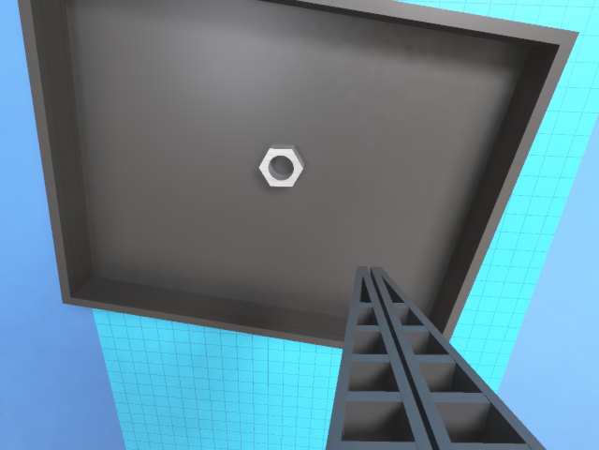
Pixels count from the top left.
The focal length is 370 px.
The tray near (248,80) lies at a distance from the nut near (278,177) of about 4.9 centimetres.
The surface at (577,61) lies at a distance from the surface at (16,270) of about 33.5 centimetres.
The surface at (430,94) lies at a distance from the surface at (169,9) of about 12.7 centimetres.
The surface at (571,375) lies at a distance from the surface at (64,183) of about 33.1 centimetres.
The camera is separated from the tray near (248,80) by 17.7 centimetres.
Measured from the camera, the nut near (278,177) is 19.0 centimetres away.
